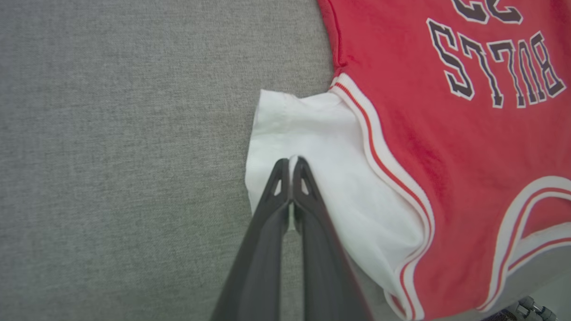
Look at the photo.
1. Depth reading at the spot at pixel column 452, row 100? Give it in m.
0.164 m
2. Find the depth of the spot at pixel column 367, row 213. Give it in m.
0.127 m
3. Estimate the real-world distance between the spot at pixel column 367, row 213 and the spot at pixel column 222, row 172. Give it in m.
0.083 m
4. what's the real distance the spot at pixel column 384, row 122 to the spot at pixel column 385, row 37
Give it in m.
0.069 m
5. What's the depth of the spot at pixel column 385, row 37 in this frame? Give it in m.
0.159 m
